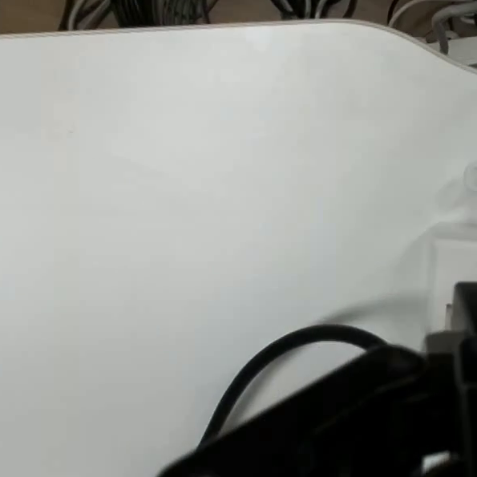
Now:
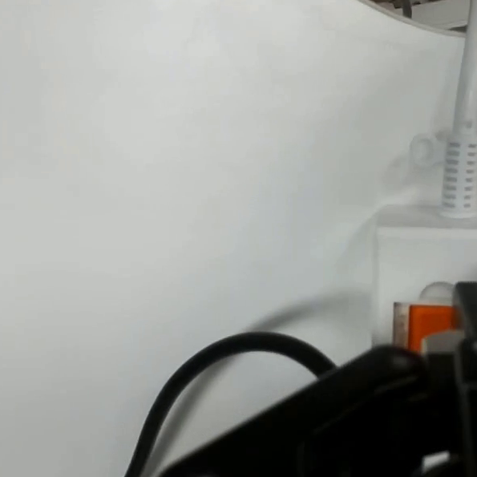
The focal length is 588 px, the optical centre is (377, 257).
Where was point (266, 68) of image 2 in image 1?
[342, 103]
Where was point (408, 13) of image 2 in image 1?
[445, 48]
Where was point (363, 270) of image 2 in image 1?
[416, 279]
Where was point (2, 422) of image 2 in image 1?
[87, 403]
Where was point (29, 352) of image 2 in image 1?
[117, 340]
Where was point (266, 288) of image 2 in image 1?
[330, 291]
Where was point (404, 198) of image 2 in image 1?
[455, 217]
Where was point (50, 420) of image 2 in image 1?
[129, 403]
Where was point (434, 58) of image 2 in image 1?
out of view
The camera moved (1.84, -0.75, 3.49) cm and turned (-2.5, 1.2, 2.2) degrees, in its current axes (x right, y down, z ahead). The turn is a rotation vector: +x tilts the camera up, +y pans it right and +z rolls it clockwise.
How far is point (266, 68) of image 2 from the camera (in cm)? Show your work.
Match in image 1: (342, 103)
Lens distortion: small
Corrected for the turn = (342, 103) rotated by (2.5, -1.2, -2.2) degrees = (323, 77)
Disparity in x = 323 − 266 = 57 px
Pixels from centre = 323 − 377 = -54 px
Depth = (focal length × move right − pixels from centre × move ahead) ÷ disparity = (588 × 1.84 − (-54) × 3.49) ÷ 57 = (1081.92 − (-188.46)) ÷ 57 = 1270.38 ÷ 57 = 22.3 cm
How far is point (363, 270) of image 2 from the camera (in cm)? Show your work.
Match in image 1: (416, 279)
Lens distortion: small
Corrected for the turn = (416, 279) rotated by (2.5, -1.2, -2.2) degrees = (404, 252)
Disparity in x = 404 − 363 = 41 px
Pixels from centre = 404 − 377 = 27 px
Depth = (focal length × move right − pixels from centre × move ahead) ÷ disparity = (588 × 1.84 − 27 × 3.49) ÷ 41 = (1081.92 − 94.23) ÷ 41 = 987.69 ÷ 41 = 24.1 cm
